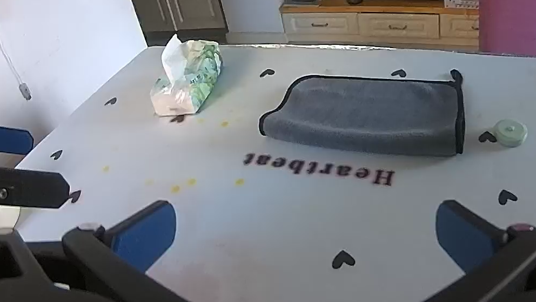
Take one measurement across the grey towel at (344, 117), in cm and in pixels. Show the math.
Physical span ≈ 30.9 cm
Edge pixels: (260, 120), (463, 113)
Apparent span = sqrt((463 - 260)^2 + (120 - 113)^2) = 203 px
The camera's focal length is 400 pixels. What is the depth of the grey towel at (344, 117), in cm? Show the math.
Distance from the camera = focal length * physical span / apparent span = 400 * 30.9 / 203 = 60.9 cm
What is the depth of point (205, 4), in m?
2.787
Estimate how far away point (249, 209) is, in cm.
51.4
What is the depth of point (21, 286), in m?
0.054
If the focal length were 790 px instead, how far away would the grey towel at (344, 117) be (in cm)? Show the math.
Distance from the camera = focal length * physical span / apparent span = 790 * 30.9 / 203 = 120.3 cm
